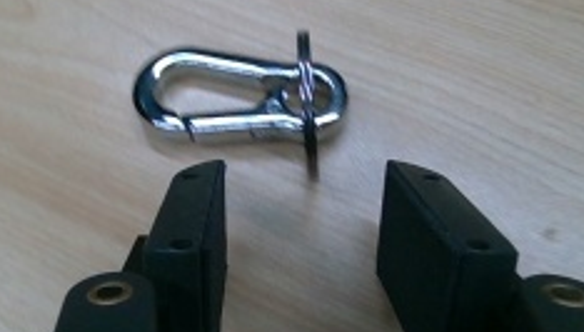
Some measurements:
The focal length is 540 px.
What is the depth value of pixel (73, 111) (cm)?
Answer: Around 12.6 centimeters.
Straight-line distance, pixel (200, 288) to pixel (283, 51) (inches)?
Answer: Around 3.0 inches.
